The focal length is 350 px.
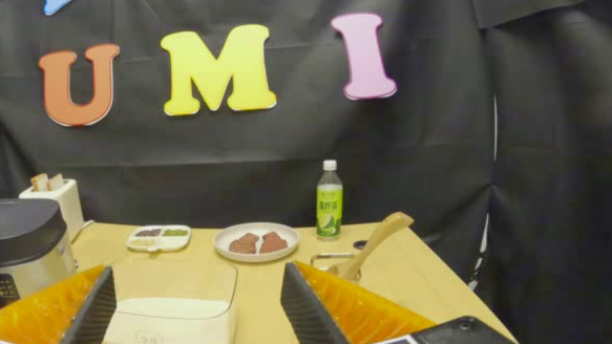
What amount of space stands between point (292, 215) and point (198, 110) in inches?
19.50

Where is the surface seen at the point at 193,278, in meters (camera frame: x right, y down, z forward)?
(-0.187, 0.222, 0.561)

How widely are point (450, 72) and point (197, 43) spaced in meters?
0.874

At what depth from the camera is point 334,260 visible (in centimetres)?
74.5

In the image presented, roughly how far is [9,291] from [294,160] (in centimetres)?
88.0

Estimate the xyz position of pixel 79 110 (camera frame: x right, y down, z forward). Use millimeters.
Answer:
(-778, -238, 968)

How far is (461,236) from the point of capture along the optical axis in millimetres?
1146

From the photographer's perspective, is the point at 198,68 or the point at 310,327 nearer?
the point at 310,327

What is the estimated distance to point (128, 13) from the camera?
0.945m

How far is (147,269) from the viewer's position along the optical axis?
0.544 metres

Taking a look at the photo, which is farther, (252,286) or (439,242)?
(439,242)

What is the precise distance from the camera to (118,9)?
36.57 inches

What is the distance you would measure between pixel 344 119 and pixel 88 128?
34.30 inches

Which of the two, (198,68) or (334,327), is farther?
(198,68)

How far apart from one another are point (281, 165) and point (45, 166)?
0.856 metres

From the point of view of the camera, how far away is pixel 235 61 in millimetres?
1034

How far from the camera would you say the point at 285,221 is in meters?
1.115

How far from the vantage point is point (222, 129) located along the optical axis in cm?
105.4

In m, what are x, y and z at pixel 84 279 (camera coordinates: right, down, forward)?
(-0.093, 0.059, 0.121)

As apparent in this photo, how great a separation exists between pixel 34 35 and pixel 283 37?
3.205 ft

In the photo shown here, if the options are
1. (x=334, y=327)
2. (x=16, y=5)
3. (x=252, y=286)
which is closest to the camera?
(x=334, y=327)

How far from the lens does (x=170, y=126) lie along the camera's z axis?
3.371 feet

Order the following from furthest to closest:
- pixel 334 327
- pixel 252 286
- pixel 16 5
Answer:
pixel 16 5 → pixel 252 286 → pixel 334 327
